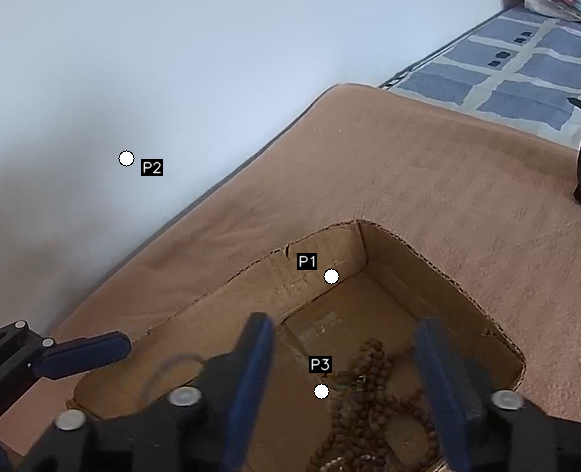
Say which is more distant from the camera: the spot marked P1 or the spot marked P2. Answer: the spot marked P2
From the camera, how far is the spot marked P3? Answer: approx. 258 mm
